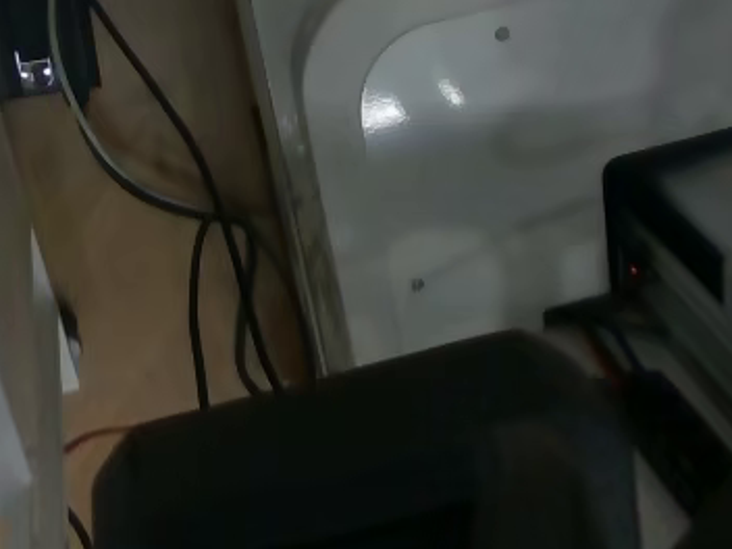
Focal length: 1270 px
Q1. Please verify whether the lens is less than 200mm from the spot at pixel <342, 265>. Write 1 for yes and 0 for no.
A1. 0

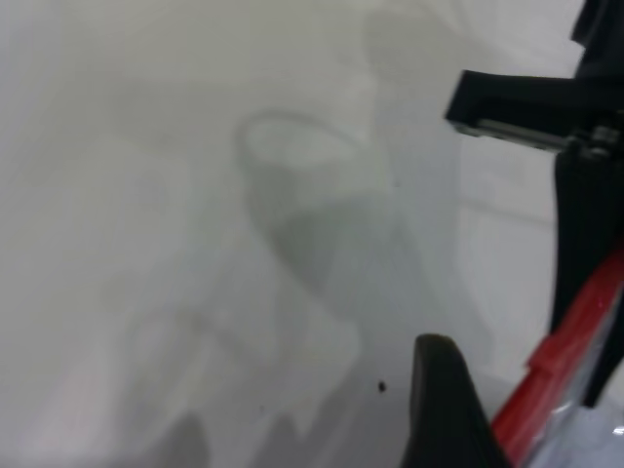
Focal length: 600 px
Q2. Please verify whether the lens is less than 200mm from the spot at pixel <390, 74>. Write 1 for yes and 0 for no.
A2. 0

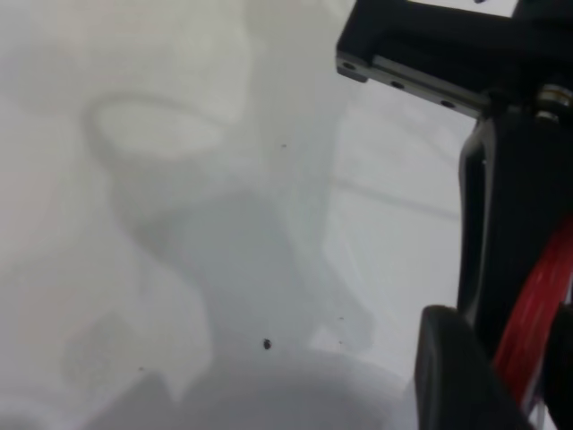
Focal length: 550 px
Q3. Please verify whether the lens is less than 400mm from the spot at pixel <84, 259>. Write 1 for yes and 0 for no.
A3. 1

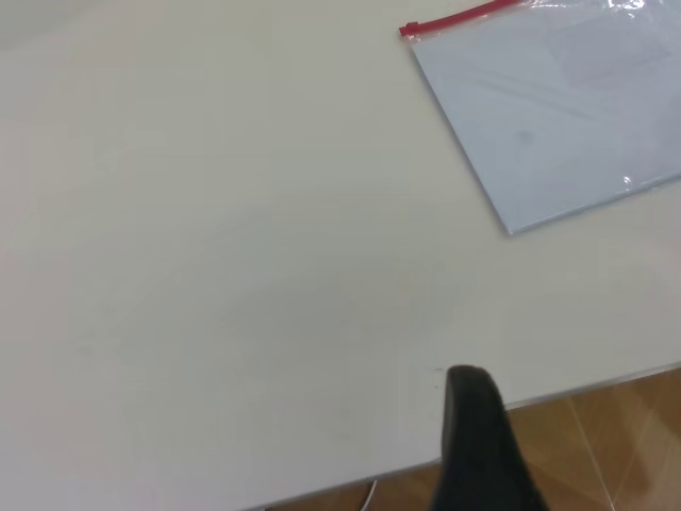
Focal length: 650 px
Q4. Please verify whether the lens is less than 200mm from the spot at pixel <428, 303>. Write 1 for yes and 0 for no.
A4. 0

